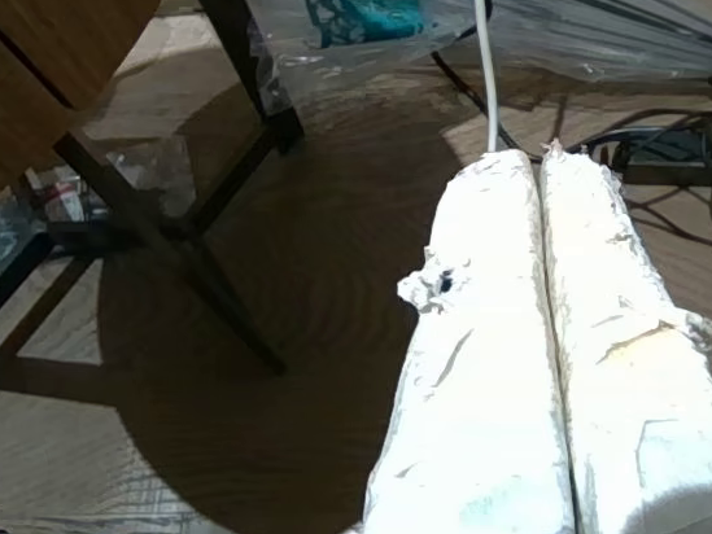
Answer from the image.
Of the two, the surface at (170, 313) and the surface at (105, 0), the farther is the surface at (170, 313).
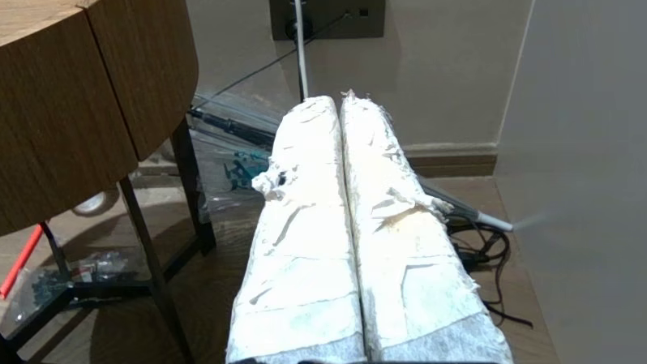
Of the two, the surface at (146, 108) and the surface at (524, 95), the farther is the surface at (524, 95).
